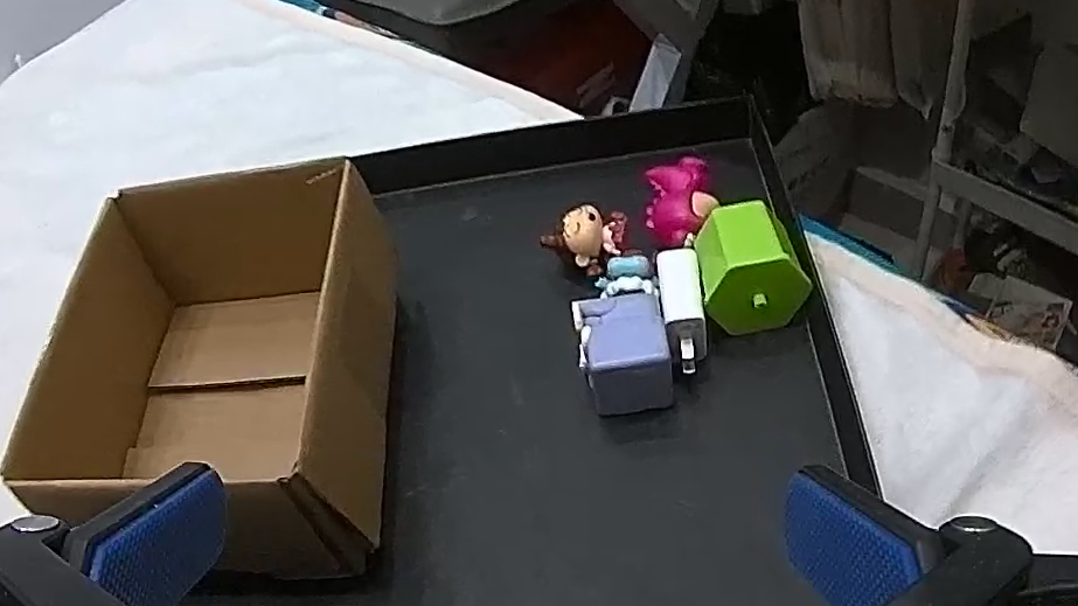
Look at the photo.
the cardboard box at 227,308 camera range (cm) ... 50.4
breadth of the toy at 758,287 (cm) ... 4.6
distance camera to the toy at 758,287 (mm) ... 406
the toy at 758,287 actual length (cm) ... 6.5
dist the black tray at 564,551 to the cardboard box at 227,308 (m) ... 0.256
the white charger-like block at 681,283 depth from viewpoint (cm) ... 41.7
